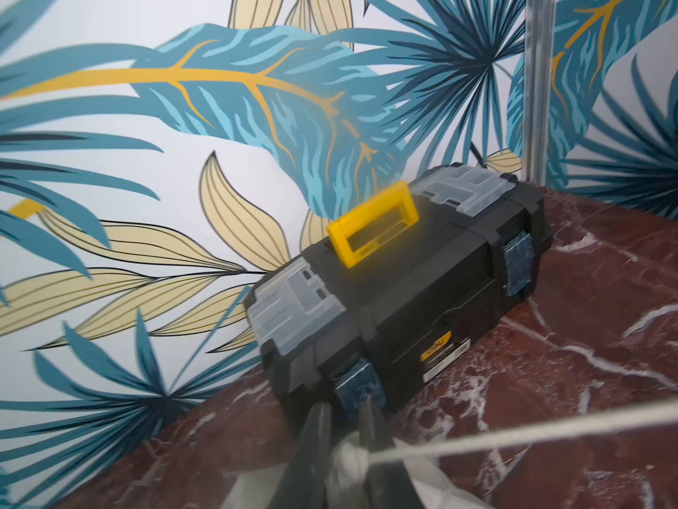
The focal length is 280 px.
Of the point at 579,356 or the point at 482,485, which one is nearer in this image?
the point at 482,485

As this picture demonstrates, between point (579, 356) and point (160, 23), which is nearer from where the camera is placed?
point (160, 23)

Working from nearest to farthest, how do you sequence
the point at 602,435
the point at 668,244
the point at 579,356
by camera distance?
the point at 602,435
the point at 579,356
the point at 668,244

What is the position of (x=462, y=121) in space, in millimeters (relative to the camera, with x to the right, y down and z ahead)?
(246, -249, 563)

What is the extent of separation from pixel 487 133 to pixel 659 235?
1.085ft

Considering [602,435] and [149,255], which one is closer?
[602,435]

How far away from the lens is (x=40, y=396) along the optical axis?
0.403 m

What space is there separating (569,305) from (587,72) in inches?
16.29

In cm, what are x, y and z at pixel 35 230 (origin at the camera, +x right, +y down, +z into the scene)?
(-35.4, -2.6, 33.7)

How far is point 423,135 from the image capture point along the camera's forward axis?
1.754ft

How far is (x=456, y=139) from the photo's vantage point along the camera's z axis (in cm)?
57.3

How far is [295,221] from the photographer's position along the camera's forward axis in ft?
1.580

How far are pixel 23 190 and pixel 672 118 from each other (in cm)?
91.2

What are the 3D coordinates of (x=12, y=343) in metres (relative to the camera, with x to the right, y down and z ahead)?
(-0.413, 0.105, 0.366)

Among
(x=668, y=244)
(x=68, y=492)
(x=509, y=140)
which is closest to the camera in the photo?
(x=668, y=244)

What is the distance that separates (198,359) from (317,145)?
0.391 metres

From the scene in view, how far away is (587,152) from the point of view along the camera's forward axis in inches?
22.94

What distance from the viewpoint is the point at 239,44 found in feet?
1.184

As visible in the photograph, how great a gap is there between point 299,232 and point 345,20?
0.300m

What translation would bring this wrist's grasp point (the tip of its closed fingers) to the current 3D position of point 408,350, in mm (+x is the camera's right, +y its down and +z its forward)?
(79, 54, 233)

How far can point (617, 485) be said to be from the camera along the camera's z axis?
0.899ft

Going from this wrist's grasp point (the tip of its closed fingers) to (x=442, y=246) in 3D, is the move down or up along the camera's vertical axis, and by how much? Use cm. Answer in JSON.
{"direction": "up", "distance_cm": 5.9}

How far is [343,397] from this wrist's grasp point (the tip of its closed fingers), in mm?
223

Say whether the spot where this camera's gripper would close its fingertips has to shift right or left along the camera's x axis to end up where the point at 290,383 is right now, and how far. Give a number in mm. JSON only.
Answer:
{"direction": "left", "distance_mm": 49}

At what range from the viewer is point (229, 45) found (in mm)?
356

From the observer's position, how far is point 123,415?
1.529 ft

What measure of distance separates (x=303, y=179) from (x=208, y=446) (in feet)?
1.386
